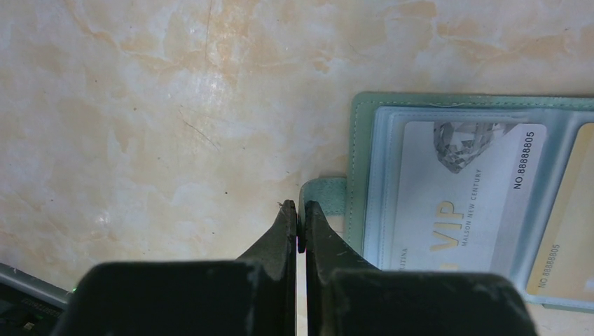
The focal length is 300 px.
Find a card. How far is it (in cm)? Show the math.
Location: (468, 164)
Edges: (398, 190), (527, 201)
Size in the image = sqrt((527 - 398)^2 + (201 - 190)^2) = 129 px
Real size ≈ 5.6 cm
Distance = focal length * real size / size in the image = 300 * 5.6 / 129 = 13.0 cm
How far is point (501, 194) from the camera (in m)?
0.134
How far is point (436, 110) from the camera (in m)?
0.131
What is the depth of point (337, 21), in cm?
12.9
